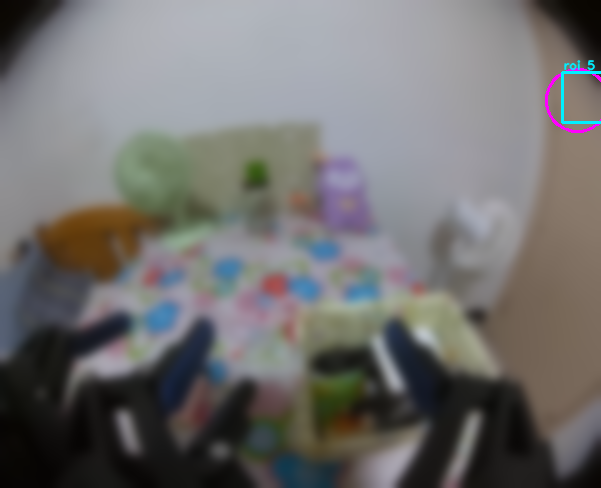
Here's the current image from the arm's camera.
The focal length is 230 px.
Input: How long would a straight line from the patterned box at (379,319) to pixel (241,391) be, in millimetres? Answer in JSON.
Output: {"result_mm": 206}
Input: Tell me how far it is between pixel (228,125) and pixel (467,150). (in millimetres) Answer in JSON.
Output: {"result_mm": 809}
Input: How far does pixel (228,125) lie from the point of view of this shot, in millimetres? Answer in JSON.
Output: {"result_mm": 574}
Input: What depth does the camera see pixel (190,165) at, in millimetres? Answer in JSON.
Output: {"result_mm": 460}
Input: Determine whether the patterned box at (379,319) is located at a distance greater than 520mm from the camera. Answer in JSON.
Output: {"result": false}
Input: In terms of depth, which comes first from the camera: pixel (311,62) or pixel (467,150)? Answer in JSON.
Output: {"result": "pixel (311,62)"}
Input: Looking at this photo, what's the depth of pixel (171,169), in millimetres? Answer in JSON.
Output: {"result_mm": 433}
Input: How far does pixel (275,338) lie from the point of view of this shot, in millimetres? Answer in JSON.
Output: {"result_mm": 329}
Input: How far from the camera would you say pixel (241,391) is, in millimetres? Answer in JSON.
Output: {"result_mm": 89}
